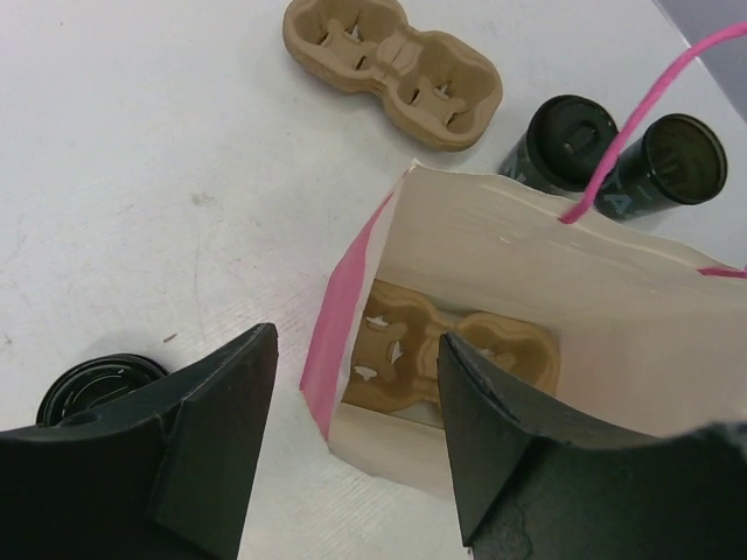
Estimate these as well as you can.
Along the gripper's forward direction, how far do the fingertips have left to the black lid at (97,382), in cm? 7.4 cm
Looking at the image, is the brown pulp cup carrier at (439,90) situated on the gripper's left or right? right
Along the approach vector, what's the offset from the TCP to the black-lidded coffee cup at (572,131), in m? 0.274 m
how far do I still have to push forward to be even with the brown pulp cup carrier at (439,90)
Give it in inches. 14.9 in
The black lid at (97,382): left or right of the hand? left
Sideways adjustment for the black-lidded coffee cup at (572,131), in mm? 175 mm to the right
